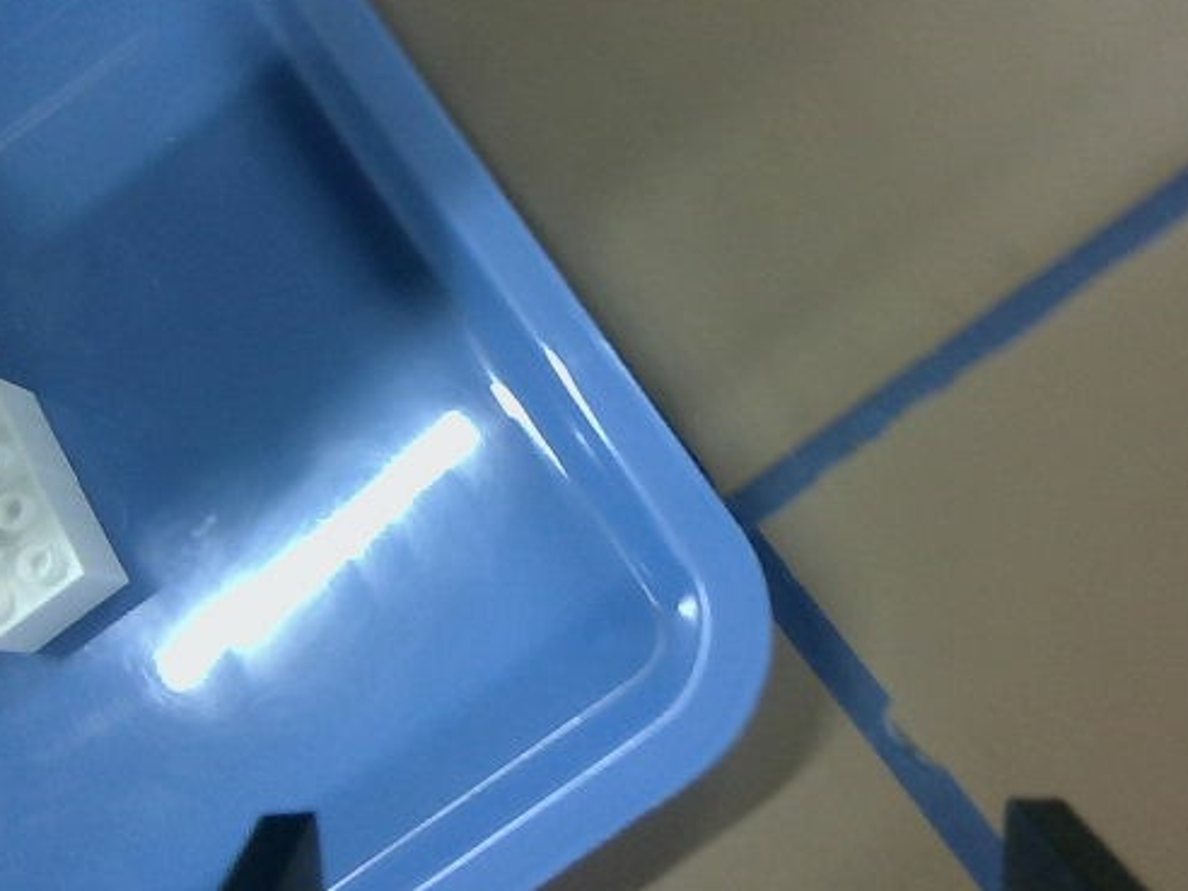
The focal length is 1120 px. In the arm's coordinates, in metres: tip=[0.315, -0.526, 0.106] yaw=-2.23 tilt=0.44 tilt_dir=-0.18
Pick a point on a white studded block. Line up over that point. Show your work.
White studded block: at (22, 549)
Where the gripper would land: (727, 793)
Offset right in the image ≈ -0.179 m
Offset up in the image ≈ 0.065 m
Image right, in the arm's axes = (cos(yaw), sin(yaw)) = (cos(-2.23), sin(-2.23)) = (-0.612, -0.790)
Image up, in the arm's axes = (-sin(yaw), cos(yaw)) = (0.790, -0.612)
Move = offset right × image right + offset up × image up = -0.179 × (-0.612, -0.790) + 0.065 × (0.790, -0.612) = (0.161, 0.102) m
Goal = tip + move = (0.315, -0.526) + (0.161, 0.102) = (0.476, -0.424) m
Length of the move = √(0.161² + 0.102²) = 0.191 m
Lined up to begin with (within 0.02 m)? 0.191 ≥ 0.02, so no
